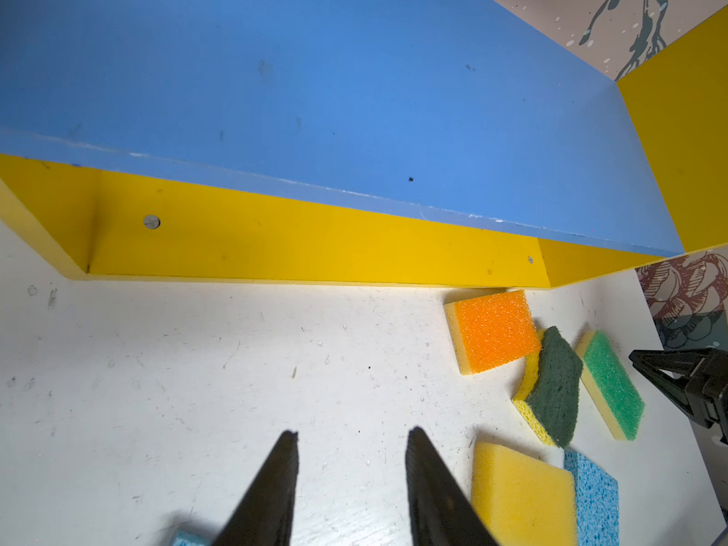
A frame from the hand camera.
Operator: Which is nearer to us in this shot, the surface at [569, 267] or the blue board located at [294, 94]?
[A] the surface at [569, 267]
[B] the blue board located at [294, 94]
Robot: B
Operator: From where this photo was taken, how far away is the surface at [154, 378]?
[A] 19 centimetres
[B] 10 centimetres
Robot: A
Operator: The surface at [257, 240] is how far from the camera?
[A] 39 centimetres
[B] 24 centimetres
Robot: B
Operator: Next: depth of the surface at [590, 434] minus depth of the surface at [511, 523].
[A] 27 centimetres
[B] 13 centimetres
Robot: B
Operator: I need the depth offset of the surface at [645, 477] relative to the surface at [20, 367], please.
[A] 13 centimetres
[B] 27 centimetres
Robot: B
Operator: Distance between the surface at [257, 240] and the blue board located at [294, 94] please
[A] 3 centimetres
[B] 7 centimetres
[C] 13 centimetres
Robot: C
